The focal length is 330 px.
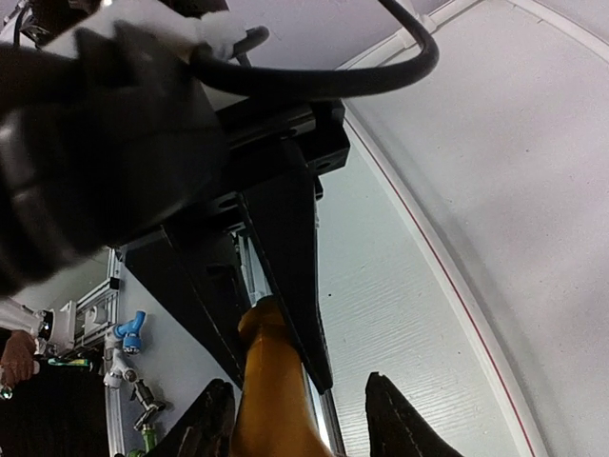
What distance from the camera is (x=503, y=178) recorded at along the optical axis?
330 mm

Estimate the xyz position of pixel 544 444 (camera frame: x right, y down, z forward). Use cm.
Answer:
(23.8, 20.7, 20.5)

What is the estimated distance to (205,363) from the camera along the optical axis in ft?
1.595

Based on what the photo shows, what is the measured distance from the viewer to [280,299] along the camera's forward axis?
10.6 centimetres

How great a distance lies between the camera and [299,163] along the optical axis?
0.336 feet

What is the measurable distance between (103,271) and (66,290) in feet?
0.690

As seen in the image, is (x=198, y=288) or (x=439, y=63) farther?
(x=439, y=63)

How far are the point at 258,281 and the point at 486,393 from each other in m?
0.341

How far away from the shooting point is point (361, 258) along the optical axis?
0.408m

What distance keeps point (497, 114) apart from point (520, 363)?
304 mm

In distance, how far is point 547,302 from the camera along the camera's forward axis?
0.852 ft

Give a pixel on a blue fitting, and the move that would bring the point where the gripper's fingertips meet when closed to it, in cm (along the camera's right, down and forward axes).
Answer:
(132, 328), offset (-33.7, 15.1, 49.5)

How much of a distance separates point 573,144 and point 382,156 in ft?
0.860

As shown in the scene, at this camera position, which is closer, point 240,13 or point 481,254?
point 481,254

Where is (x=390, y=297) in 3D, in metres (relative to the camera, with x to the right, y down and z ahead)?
(0.109, 0.080, 0.367)

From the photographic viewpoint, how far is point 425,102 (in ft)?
1.417

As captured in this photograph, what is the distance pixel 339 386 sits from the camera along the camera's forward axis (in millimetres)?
361

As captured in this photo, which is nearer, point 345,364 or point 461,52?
point 345,364
